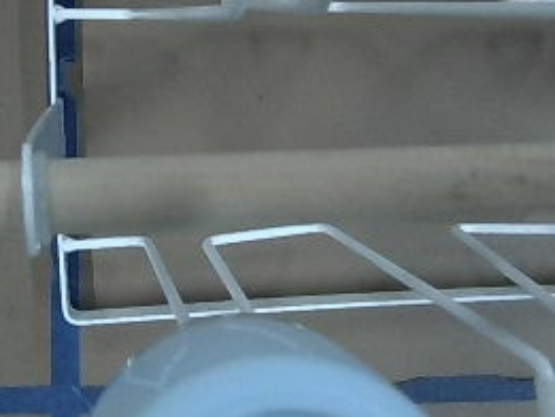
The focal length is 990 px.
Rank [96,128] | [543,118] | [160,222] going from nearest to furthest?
[160,222]
[96,128]
[543,118]

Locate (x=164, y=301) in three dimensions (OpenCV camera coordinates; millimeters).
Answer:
(-40, 33, 350)

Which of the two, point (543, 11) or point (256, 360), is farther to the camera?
point (543, 11)

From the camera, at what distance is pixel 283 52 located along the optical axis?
0.344 m

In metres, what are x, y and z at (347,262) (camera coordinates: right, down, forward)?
(0.025, 0.019, 0.359)

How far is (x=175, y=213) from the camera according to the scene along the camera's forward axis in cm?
16.9

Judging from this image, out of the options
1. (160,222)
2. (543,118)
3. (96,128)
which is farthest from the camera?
(543,118)

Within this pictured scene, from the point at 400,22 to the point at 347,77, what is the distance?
27mm

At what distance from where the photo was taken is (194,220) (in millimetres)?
171

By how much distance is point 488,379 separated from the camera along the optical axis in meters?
0.374

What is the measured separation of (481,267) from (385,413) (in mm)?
231

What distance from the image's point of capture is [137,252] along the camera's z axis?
1.132 ft

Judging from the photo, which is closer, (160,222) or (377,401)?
(377,401)

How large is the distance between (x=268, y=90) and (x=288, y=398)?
214mm

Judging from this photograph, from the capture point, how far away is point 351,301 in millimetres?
358

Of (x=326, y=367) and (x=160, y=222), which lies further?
(x=160, y=222)

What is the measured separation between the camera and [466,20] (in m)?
0.354

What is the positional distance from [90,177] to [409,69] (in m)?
0.207

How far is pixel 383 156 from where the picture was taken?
178 millimetres

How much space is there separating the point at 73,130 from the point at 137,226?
0.174m

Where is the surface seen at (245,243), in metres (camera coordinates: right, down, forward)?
(-0.011, 0.012, 0.351)

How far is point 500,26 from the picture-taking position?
35.6 centimetres

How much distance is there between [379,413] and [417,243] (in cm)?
22.1
